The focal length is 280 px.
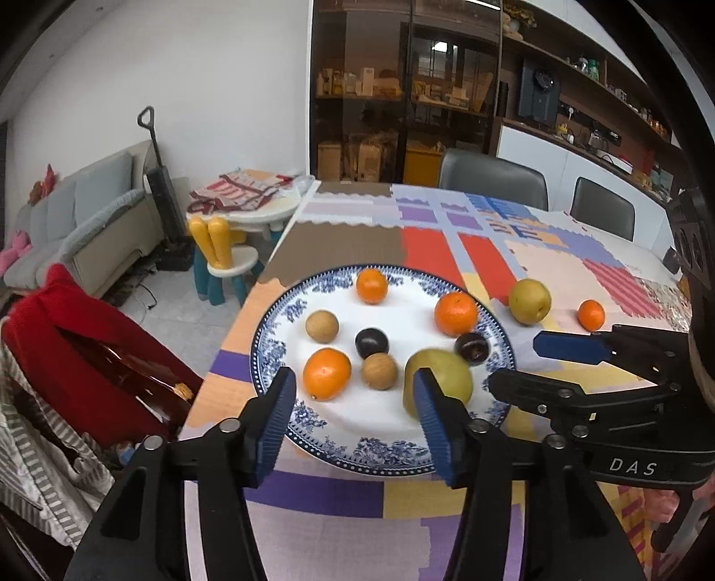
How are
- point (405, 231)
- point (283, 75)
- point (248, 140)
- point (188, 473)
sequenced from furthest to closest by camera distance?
point (248, 140) → point (283, 75) → point (405, 231) → point (188, 473)

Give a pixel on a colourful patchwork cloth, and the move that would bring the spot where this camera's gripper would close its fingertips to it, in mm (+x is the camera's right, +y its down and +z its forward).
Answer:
(447, 514), offset (58, 95, -5)

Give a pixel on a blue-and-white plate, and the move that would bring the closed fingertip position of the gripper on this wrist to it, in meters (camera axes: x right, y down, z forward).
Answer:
(286,313), offset (-0.061, -0.027, 0.113)

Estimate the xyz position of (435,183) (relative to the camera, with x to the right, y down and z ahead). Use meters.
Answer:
(0.386, -0.579, 1.185)

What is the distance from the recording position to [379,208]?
19.00 inches

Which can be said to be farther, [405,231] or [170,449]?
[405,231]

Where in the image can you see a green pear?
[440,378]

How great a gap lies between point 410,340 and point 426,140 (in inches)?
52.70

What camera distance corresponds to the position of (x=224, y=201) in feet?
3.57

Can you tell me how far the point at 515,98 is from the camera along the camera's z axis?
1038mm

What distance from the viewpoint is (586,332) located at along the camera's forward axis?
0.25 meters

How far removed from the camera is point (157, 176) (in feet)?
4.00

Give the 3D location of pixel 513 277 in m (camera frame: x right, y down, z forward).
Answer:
(0.218, -0.037, 0.330)

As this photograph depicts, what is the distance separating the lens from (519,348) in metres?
0.23

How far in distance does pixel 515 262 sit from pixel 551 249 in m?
0.15

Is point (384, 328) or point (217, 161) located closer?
point (384, 328)

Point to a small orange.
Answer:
[591, 315]

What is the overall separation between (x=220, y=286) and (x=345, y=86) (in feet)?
3.85

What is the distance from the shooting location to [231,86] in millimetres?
1098

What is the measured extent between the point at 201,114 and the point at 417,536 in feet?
6.38

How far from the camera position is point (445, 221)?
0.46 meters
